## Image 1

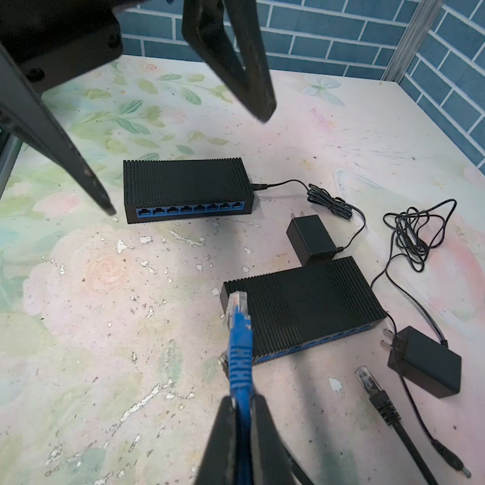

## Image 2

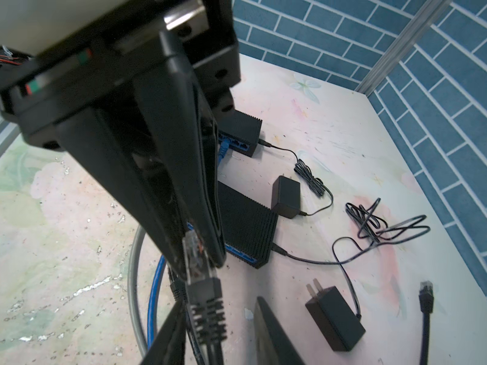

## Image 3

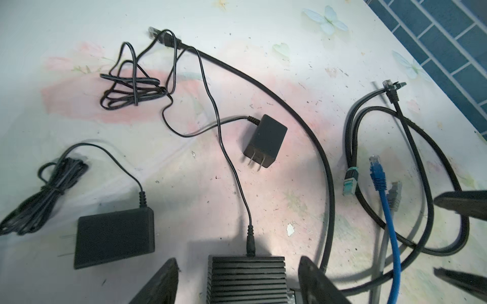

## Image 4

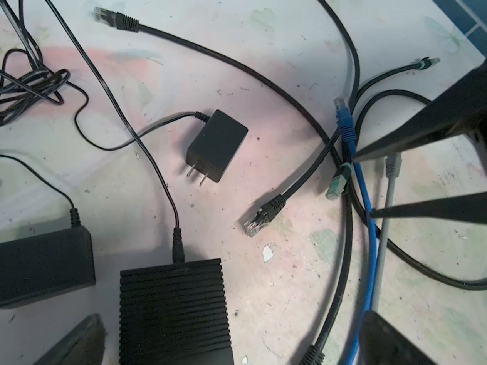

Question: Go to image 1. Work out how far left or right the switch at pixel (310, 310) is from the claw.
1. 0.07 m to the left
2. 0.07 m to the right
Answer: 2

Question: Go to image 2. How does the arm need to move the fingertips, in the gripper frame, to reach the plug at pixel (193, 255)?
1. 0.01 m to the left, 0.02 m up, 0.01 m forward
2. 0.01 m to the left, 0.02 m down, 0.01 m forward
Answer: 1

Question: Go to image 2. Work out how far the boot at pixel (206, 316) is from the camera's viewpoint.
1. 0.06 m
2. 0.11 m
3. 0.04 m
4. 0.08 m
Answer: 4

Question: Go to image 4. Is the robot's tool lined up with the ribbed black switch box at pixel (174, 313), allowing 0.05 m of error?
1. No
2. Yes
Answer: 1

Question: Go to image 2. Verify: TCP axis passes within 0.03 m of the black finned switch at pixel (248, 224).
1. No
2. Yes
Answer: 1

